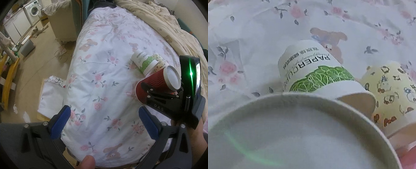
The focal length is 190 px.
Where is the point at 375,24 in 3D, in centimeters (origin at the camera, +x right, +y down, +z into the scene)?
(11.0, -10.5, 29.7)

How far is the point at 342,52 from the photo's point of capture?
0.24 m

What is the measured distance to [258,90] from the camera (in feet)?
0.63

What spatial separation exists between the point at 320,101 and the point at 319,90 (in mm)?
50

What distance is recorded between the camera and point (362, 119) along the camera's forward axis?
7.5 centimetres

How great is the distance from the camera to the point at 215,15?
9.37 inches

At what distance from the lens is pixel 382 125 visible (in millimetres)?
146

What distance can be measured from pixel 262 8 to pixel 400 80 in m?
0.22

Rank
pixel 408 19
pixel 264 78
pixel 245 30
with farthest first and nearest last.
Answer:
pixel 408 19
pixel 245 30
pixel 264 78

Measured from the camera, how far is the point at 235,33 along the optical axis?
221 millimetres

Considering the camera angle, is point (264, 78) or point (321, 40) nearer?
point (264, 78)

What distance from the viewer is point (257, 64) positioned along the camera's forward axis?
8.38 inches

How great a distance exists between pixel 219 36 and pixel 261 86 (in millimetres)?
91

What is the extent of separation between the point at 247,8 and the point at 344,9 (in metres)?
0.16

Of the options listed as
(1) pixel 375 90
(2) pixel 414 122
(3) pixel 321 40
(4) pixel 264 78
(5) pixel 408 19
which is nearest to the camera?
(2) pixel 414 122

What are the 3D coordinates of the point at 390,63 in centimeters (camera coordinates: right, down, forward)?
(7.8, -2.3, 17.4)

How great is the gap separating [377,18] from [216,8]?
0.873 feet

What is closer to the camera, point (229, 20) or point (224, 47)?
point (224, 47)

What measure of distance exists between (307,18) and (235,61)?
0.12 meters

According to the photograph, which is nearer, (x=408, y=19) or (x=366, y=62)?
(x=366, y=62)

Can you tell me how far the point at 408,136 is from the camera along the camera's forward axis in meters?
0.15

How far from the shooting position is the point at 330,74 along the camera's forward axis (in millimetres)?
137

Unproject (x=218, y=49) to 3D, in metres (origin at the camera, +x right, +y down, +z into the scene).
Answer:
(-0.111, -0.046, 0.205)
